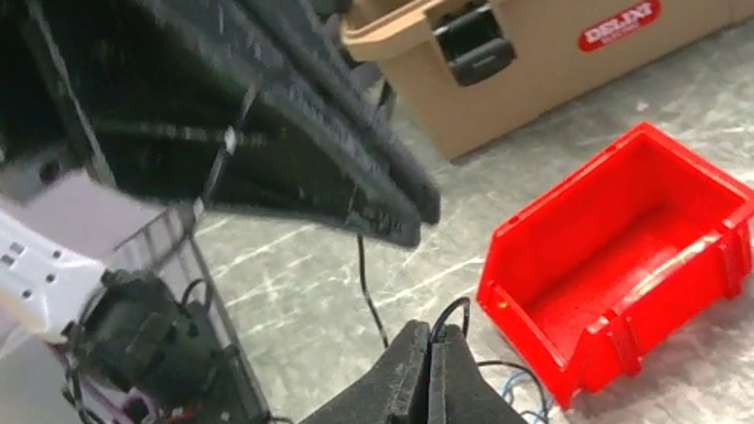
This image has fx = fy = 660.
Question: In photo terms, if a rope tied to the red plastic bin at 622,251 is pulled rightwards, does the red plastic bin at 622,251 move away from the centre or toward the centre?
A. toward the centre B. away from the centre
Answer: B

Question: Suppose the image is mirrored so that its left and right trade places. Is the red plastic bin at 622,251 then on the right or left side?
A. left B. right
Answer: A

